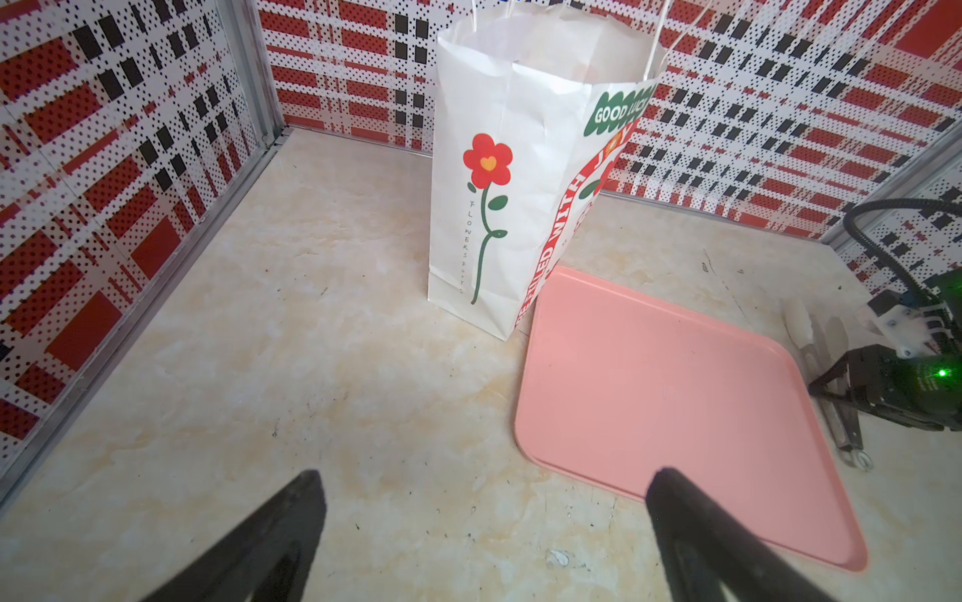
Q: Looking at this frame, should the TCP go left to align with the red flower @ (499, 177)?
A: Nope
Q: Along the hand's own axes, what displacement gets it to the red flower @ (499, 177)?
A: Right by 1.3cm / up by 4.8cm / forward by 21.6cm
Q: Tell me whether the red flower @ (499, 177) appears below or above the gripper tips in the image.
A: Above
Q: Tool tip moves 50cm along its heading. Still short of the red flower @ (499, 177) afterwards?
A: Nope
